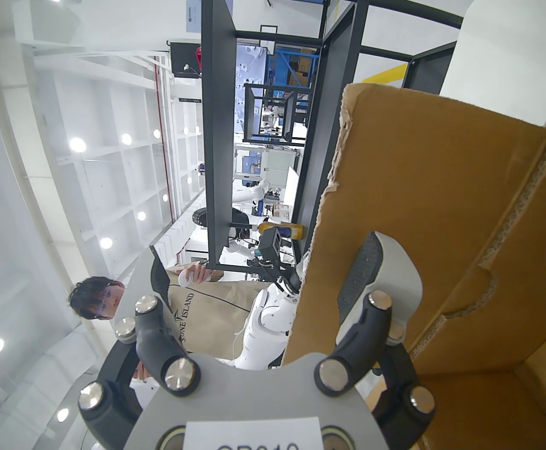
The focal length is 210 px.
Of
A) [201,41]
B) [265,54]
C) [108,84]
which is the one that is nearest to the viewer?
[201,41]

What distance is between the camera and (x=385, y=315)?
6.9 centimetres

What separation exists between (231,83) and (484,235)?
0.788 m

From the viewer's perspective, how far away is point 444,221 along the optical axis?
0.392 ft

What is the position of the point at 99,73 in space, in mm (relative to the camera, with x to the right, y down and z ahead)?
(-2989, -2581, 3262)

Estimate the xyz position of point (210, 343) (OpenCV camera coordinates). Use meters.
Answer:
(-0.245, 0.484, 0.812)

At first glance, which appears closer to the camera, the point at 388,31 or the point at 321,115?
the point at 321,115

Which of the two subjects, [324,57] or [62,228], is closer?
[324,57]

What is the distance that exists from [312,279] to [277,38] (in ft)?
2.554

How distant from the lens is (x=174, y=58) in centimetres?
298.7

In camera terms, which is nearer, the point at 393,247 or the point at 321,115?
the point at 393,247

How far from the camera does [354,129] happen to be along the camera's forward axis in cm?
10.3

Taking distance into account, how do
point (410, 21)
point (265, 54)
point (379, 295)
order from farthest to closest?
point (265, 54) → point (410, 21) → point (379, 295)

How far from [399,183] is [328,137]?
1.569 ft

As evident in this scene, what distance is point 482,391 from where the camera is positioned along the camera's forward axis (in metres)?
0.184

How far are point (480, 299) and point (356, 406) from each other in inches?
6.76

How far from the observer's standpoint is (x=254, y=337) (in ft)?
1.534

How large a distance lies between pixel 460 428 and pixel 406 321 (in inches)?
7.69

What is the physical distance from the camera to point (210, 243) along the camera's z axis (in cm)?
69.7

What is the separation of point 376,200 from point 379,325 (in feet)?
0.224

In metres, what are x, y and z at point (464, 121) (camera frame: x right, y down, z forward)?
(0.093, -0.049, 0.093)

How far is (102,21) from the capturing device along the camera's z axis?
2.546 meters

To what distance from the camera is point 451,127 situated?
0.311 ft
